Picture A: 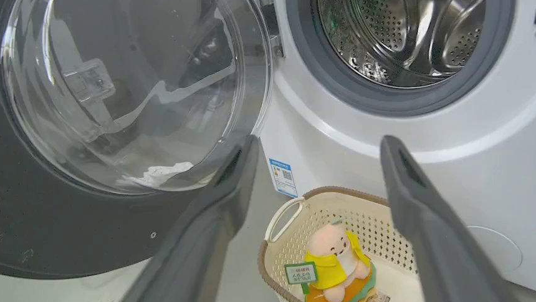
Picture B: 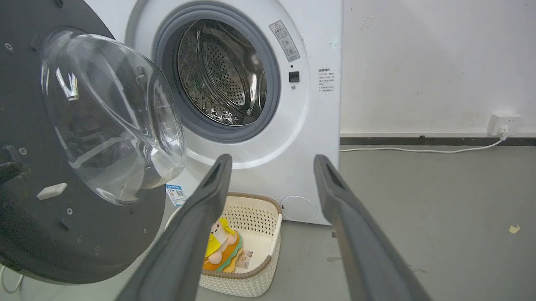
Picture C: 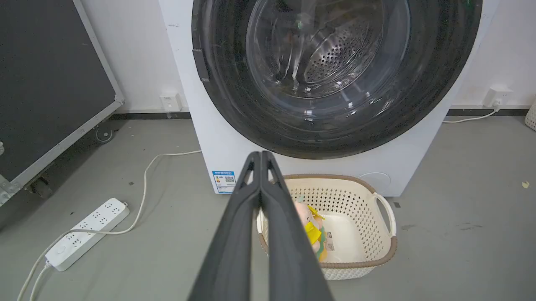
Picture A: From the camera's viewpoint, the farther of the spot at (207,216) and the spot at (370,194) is the spot at (370,194).
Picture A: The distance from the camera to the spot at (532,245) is 0.43 m.
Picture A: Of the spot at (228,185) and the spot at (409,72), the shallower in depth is the spot at (228,185).
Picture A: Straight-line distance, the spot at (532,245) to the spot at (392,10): 0.60 m.
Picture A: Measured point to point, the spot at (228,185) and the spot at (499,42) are 0.40 m apart.
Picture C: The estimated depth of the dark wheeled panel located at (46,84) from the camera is 0.71 m.
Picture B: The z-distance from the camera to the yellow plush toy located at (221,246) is 0.55 m.
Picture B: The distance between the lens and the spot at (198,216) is 0.07 m.
